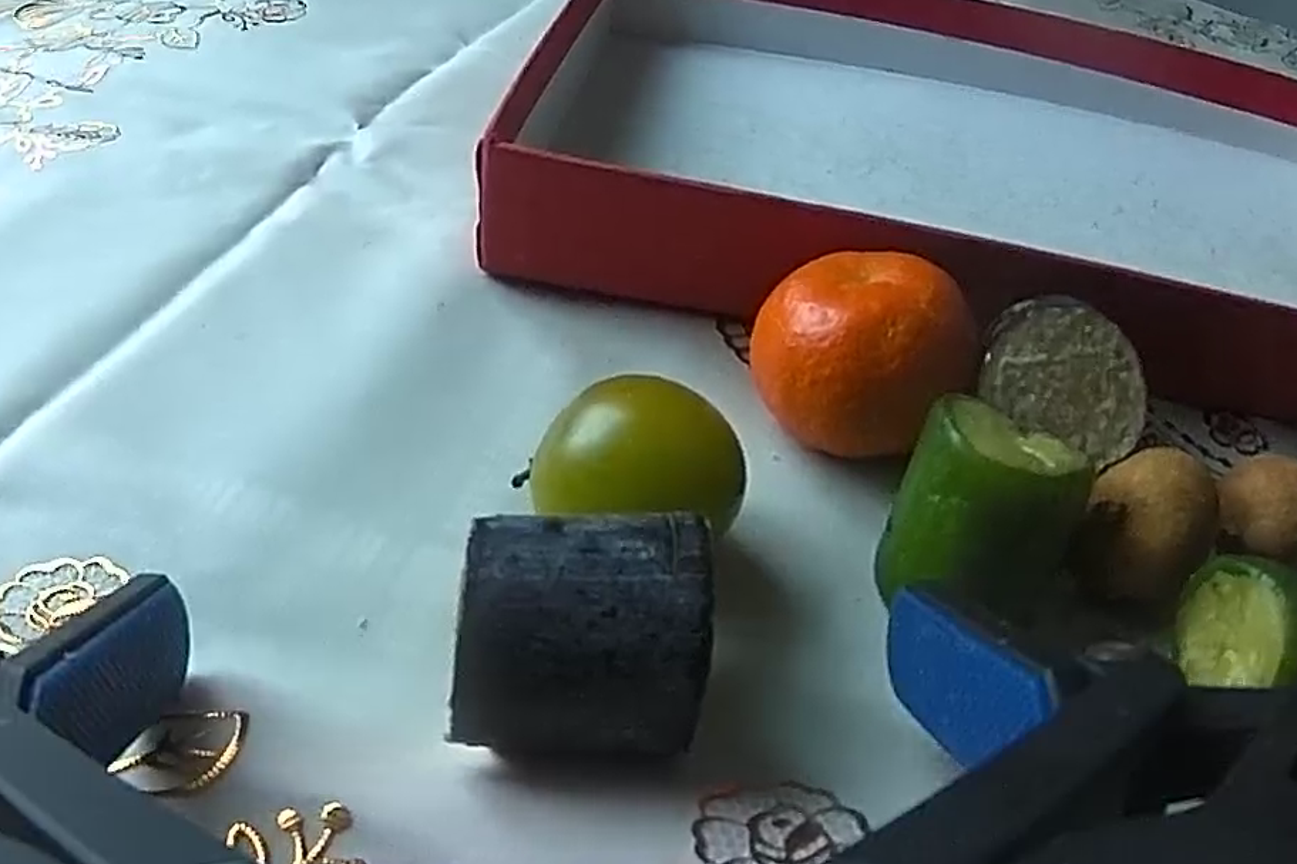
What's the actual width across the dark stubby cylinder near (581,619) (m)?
0.032 m
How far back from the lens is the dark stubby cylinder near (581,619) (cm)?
13.1 cm
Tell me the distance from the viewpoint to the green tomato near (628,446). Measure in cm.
16.8 cm
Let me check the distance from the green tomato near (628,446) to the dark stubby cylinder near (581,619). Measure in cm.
4.2 cm
